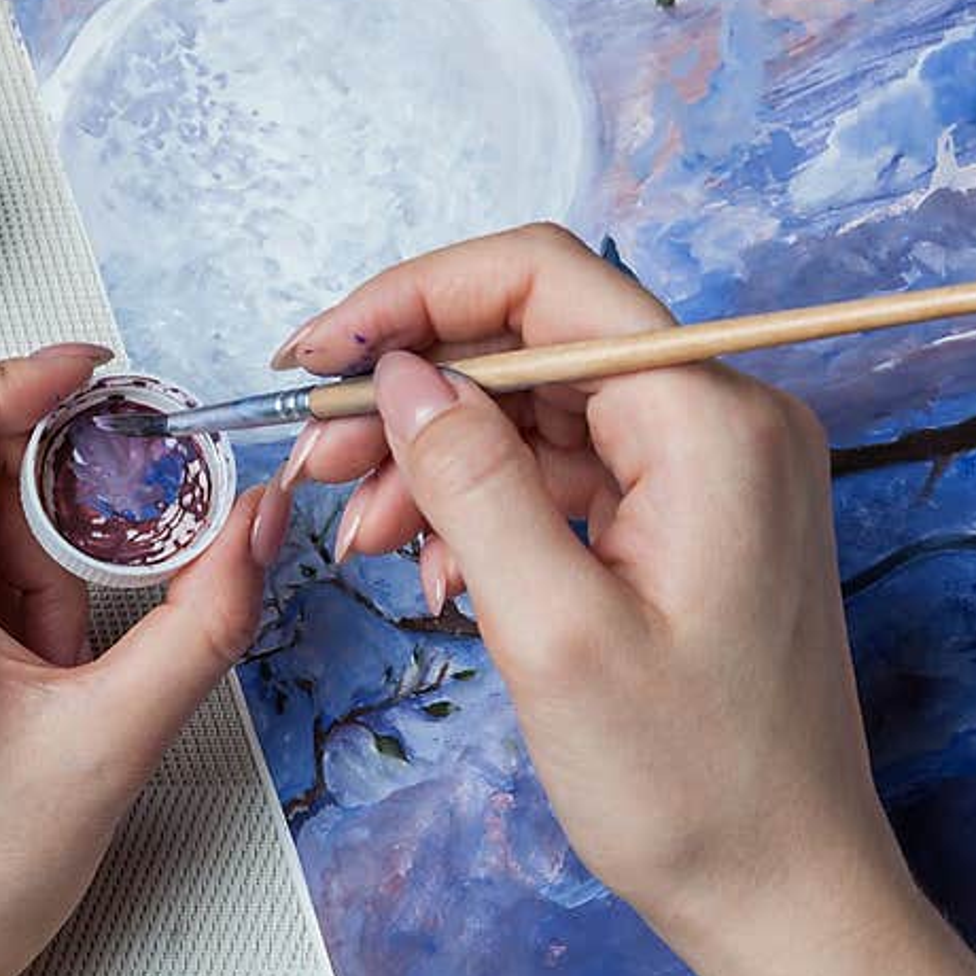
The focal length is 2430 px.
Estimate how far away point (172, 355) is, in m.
0.495
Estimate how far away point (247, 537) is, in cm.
43.5
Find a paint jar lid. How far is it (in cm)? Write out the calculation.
Pixel: (56, 452)
Opposite edges: (22, 469), (234, 497)
Size in pixels = sqrt((234 - 22)^2 + (497 - 469)^2) = 214 px
True size ≈ 4.0 cm
Distance = focal length * true size / size in pixels = 2430 * 4.0 / 214 = 45.4 cm
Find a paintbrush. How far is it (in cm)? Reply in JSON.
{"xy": [607, 359], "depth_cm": 40.6}
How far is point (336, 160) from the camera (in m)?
0.502
